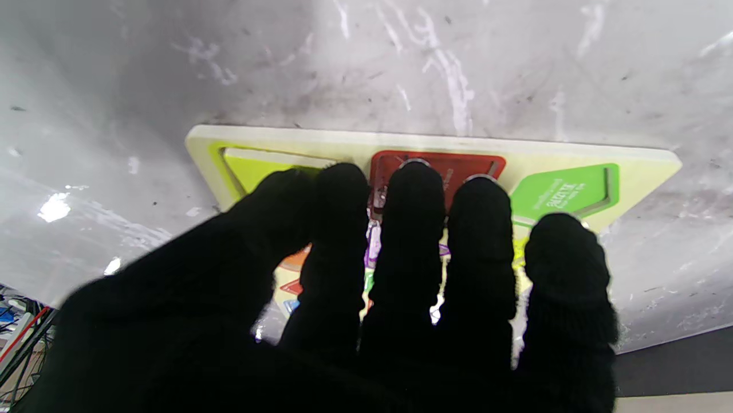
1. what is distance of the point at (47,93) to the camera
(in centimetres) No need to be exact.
9 cm
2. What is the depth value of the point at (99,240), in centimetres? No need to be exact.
17 cm
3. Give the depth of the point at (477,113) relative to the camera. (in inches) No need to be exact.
4 in
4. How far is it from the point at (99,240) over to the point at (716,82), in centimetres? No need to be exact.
28 cm
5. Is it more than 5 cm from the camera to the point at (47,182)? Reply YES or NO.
YES
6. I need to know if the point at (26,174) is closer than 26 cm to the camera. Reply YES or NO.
YES
